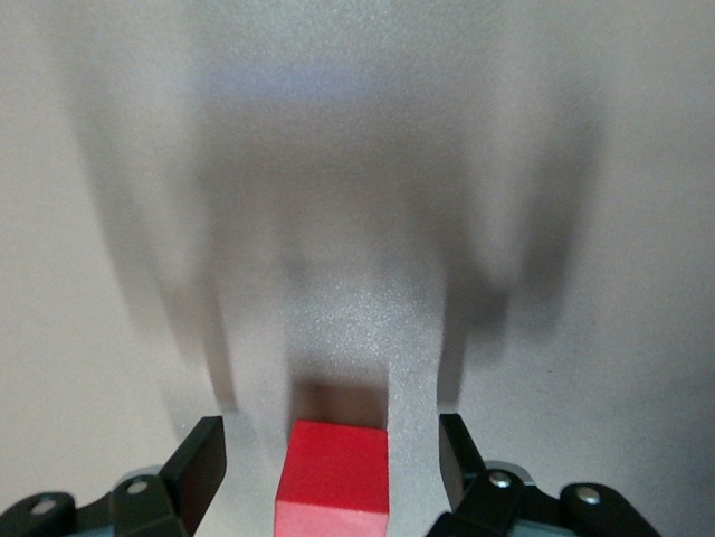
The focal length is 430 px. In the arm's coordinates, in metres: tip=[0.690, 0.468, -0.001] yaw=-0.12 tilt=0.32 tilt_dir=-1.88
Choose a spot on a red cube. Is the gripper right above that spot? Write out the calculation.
Red cube: at (336, 484)
Going straight down, the gripper lands at: (331, 427)
Gap right in the image ≈ 0.005 m
Gap up in the image ≈ 0.004 m
Image right, in the arm's axes = (cos(yaw), sin(yaw)) = (cos(-0.12), sin(-0.12)) = (0.993, -0.120)
Image up, in the arm's axes = (-sin(yaw), cos(yaw)) = (0.120, 0.993)
Move = gap right × image right + gap up × image up = 0.005 × (0.993, -0.120) + 0.004 × (0.120, 0.993) = (0.005, 0.003) m
Goal = tip + move = (0.690, 0.468) + (0.005, 0.003) = (0.695, 0.471) m
Length of the move = √(0.005² + 0.003²) = 0.006 m
Lined up (within 0.02 m)? 0.006 < 0.02, so yes
